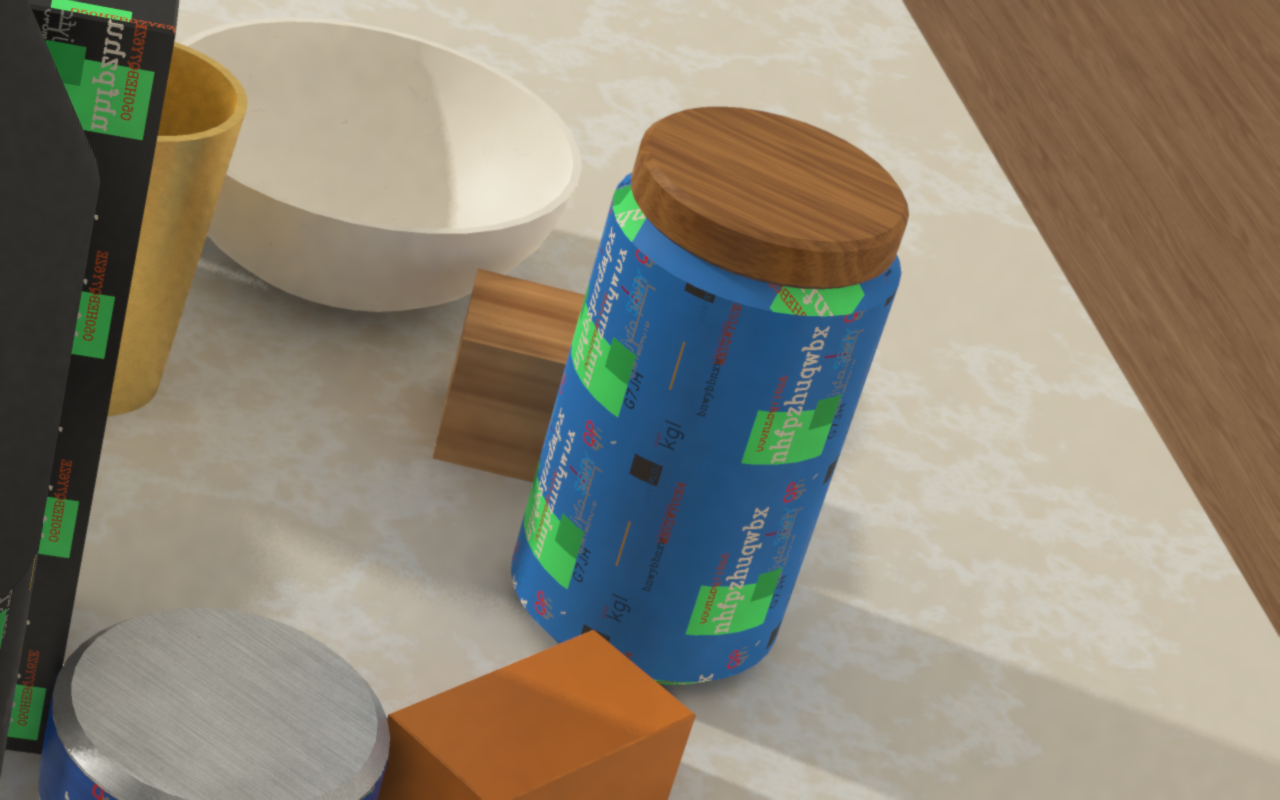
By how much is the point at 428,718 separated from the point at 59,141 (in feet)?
0.89

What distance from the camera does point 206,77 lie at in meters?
0.84

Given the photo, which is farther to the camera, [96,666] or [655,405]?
[655,405]

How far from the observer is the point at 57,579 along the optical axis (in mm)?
687

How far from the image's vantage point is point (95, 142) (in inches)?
24.51

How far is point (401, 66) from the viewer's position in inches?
39.42

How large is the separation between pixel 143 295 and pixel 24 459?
1.069 ft

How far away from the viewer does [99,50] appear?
610mm

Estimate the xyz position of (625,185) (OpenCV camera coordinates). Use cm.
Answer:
(-0.4, -5.9, 76.9)

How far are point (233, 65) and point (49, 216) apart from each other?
506mm

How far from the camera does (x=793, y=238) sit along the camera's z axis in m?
0.73

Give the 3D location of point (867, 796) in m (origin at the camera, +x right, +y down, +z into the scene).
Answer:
(0.064, 0.112, 0.789)

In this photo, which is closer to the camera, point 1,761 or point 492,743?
point 1,761

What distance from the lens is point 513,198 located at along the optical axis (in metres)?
0.98

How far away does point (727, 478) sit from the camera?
30.04 inches

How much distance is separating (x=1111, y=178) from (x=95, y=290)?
6.967 ft

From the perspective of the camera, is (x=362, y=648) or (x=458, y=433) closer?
(x=362, y=648)
